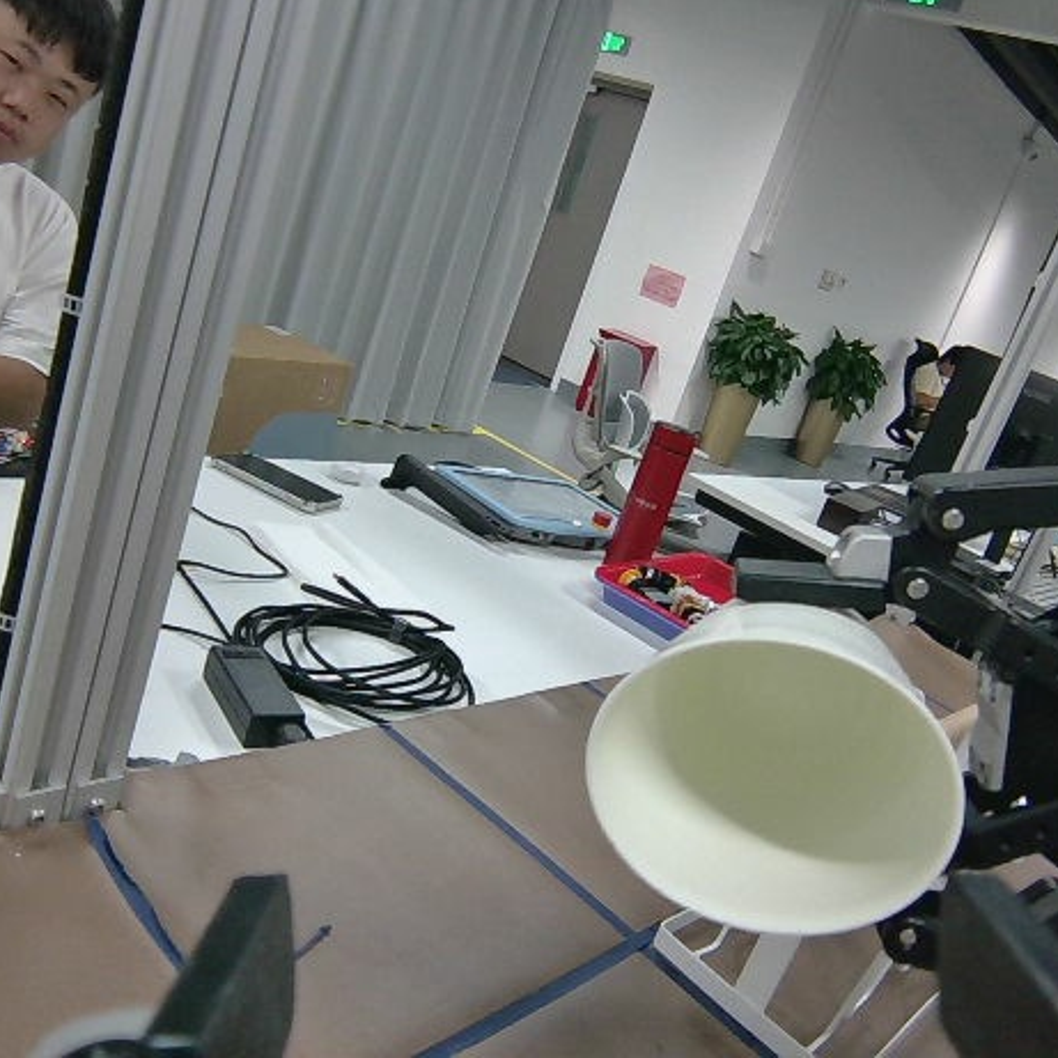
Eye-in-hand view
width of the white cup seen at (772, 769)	9.3 centimeters.
